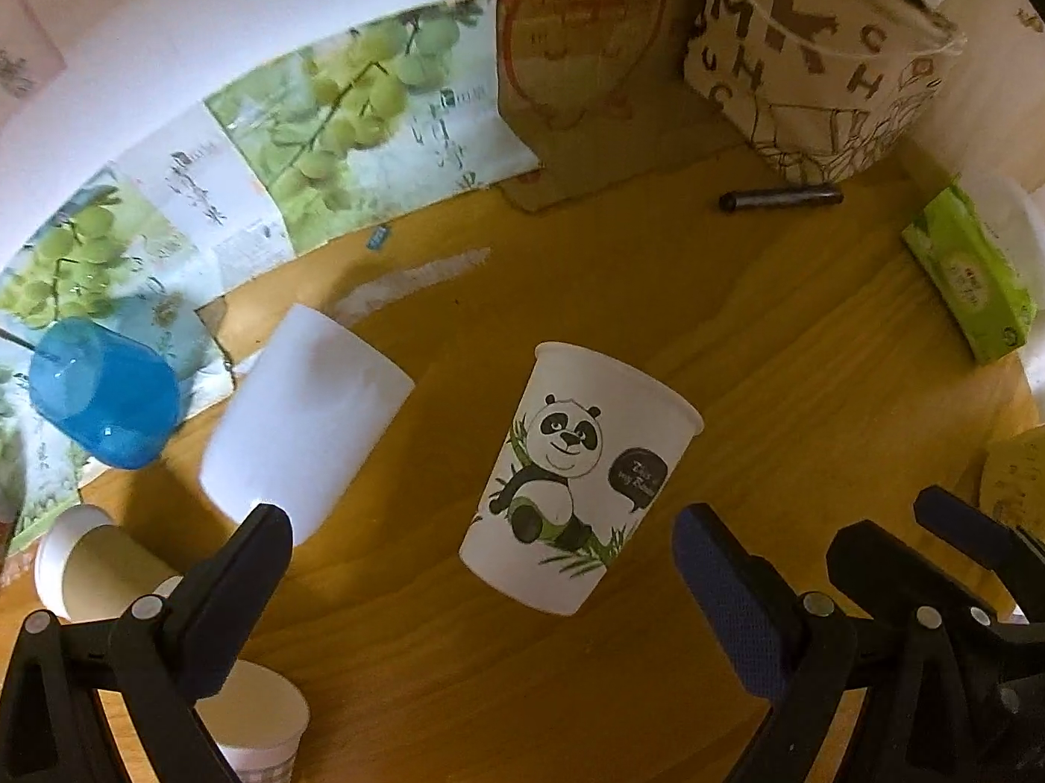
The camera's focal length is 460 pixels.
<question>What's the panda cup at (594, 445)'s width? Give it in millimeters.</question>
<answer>It's about 56 millimetres across.</answer>
